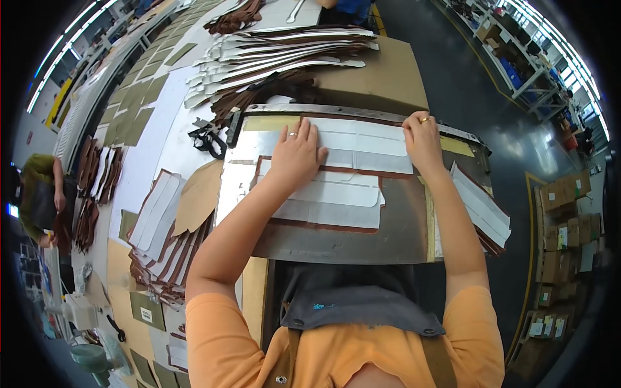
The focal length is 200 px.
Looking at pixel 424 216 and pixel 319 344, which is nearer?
pixel 319 344

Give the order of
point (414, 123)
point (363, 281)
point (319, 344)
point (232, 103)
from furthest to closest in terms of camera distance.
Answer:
point (232, 103), point (363, 281), point (414, 123), point (319, 344)

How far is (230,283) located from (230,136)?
0.277m

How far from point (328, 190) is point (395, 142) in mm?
178

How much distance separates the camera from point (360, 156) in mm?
363

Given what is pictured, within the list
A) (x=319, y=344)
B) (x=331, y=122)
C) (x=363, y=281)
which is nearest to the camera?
(x=319, y=344)

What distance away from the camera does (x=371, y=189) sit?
34.6 cm

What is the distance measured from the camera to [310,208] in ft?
1.113

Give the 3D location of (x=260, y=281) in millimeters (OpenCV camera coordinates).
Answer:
(-126, 184, 422)

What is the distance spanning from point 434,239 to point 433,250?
22 millimetres

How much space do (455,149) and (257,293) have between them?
57.9cm

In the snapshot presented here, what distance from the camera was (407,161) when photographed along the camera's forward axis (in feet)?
1.195

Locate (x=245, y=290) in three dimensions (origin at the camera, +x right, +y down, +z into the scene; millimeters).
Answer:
(-164, 211, 419)

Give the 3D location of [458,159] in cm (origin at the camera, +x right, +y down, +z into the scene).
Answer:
(33.4, -9.6, 36.8)

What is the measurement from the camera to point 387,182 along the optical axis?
0.352 metres

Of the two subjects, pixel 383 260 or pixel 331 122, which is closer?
pixel 383 260

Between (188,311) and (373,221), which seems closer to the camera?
(188,311)

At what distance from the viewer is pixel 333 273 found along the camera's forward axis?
0.466m

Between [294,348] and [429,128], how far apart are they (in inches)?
15.65

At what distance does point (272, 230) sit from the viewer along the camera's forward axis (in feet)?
1.092

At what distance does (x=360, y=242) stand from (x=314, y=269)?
194 mm

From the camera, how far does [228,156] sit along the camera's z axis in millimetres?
364

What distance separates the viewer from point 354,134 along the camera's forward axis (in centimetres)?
37.1
